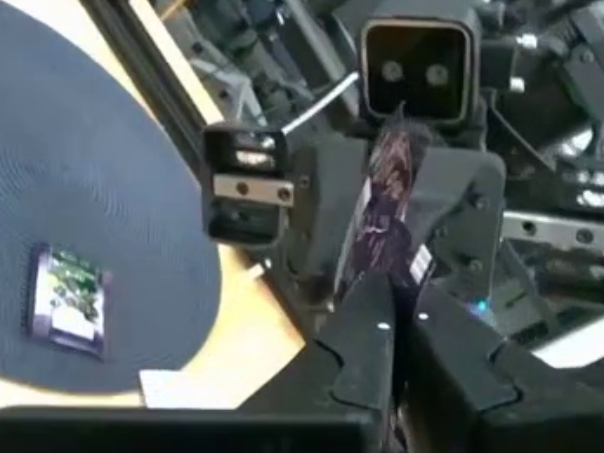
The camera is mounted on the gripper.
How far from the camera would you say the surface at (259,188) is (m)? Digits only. 0.251
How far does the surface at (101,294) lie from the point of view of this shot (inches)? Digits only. 17.2
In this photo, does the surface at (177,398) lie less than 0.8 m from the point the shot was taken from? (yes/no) Yes
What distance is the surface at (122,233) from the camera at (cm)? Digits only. 49.5
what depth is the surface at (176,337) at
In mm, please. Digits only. 481
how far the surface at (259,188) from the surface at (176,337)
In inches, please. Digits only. 10.6
